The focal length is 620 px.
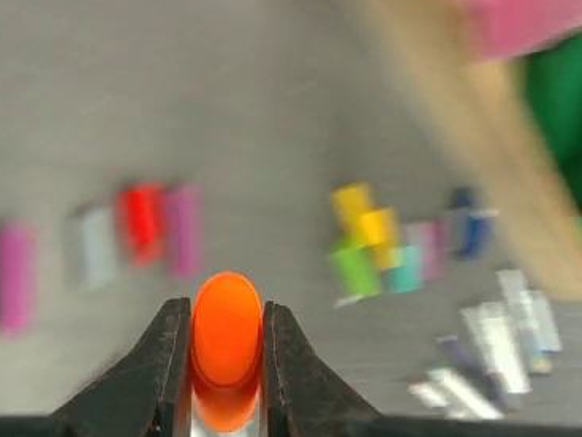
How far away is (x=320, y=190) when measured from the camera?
362 mm

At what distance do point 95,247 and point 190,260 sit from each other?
47mm

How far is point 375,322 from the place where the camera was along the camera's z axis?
1.335ft

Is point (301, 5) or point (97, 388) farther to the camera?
point (301, 5)

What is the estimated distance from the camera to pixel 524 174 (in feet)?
1.487

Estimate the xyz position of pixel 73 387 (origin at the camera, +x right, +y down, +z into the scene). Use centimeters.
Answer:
(-9.2, 7.1, 25.2)

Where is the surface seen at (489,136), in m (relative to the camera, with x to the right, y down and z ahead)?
(0.132, -0.054, 0.433)

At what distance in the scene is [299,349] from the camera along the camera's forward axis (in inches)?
4.34

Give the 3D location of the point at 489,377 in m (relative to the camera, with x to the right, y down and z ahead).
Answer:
(0.162, 0.131, 0.522)

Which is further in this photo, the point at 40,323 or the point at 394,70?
the point at 394,70

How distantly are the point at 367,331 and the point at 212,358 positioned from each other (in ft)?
0.959

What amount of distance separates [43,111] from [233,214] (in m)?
0.109

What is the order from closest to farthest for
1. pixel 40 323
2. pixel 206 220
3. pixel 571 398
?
pixel 40 323
pixel 206 220
pixel 571 398

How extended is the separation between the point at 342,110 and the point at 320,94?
0.83 inches

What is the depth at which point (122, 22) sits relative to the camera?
0.264 meters

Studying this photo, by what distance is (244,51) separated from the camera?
0.315 metres

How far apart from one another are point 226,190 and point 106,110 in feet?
0.249

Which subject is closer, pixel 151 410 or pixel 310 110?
pixel 151 410

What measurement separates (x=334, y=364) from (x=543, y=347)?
29.8 centimetres

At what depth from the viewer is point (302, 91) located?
34.7 cm

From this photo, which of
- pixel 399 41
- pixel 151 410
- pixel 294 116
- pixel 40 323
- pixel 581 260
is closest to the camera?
pixel 151 410

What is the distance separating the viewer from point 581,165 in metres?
0.519

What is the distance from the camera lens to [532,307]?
0.568 metres
